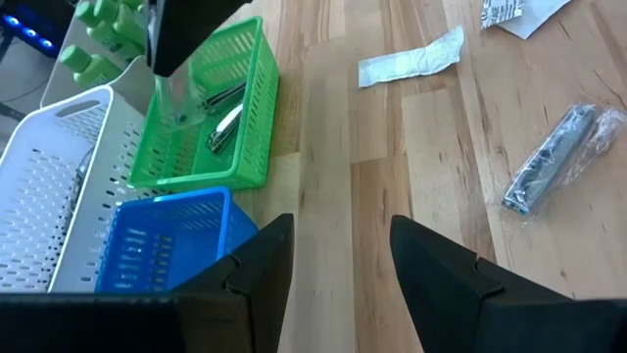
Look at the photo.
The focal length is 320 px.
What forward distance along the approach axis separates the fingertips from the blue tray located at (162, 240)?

That'd be 0.144 metres.

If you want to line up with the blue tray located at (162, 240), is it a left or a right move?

Left.

